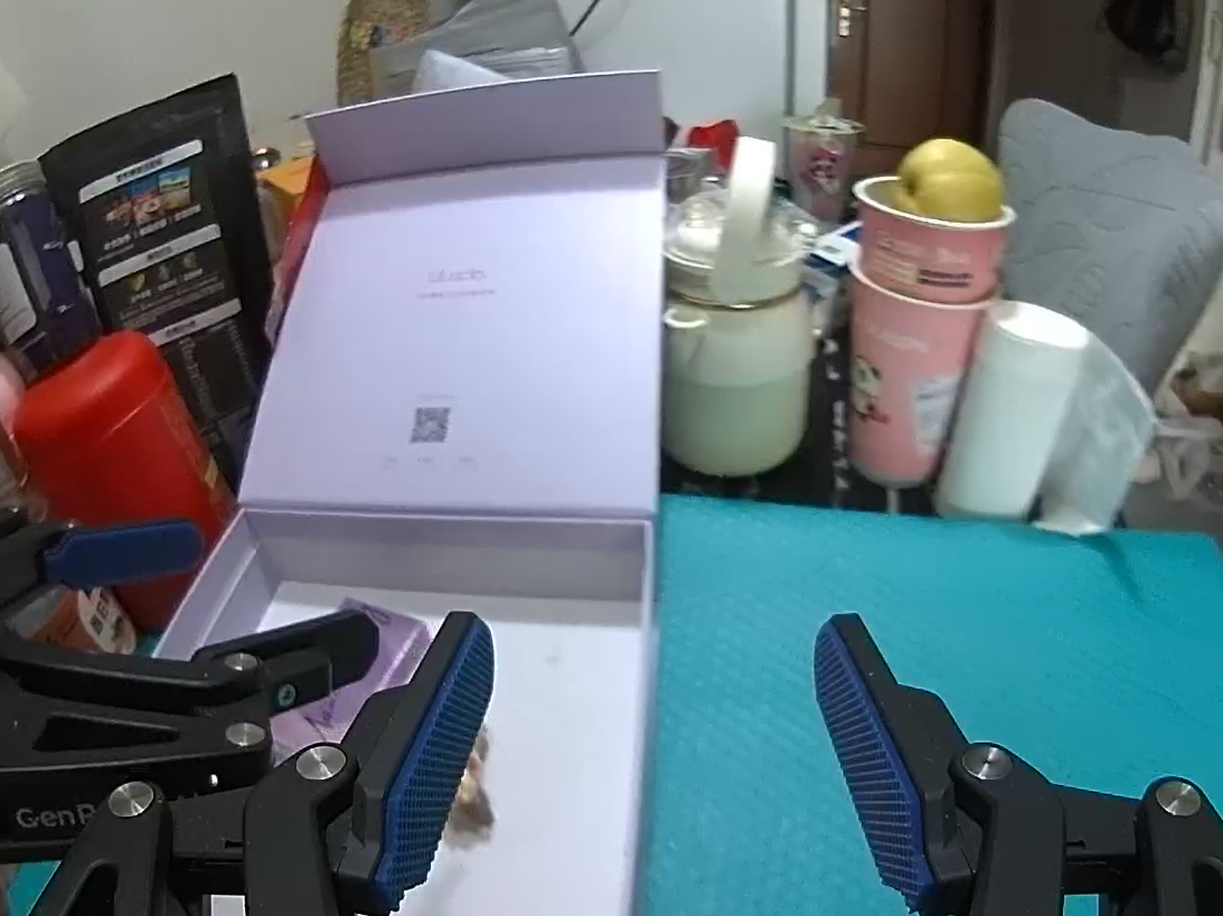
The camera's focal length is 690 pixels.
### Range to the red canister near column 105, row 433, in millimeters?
~256 mm

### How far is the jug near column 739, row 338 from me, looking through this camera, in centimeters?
~35.4 cm

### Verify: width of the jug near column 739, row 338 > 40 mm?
yes

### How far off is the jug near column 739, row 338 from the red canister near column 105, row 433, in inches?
~12.9 in

